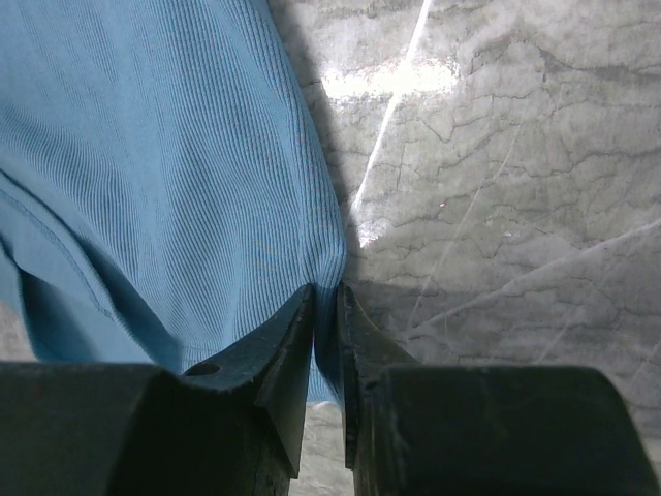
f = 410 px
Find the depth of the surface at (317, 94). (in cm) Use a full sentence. Seen from the camera, the surface at (317, 94) lies at a depth of 13.5 centimeters.
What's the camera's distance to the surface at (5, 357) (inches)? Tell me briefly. The surface at (5, 357) sits 11.9 inches from the camera.
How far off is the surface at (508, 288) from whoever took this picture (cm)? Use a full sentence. Looking through the camera, the surface at (508, 288) is about 12.4 centimeters away.
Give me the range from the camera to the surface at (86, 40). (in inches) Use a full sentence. The distance from the camera to the surface at (86, 40) is 6.9 inches.
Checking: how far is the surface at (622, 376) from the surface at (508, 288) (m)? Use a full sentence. The segment joining the surface at (622, 376) and the surface at (508, 288) has a length of 0.040 meters.
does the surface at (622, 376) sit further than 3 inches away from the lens yes
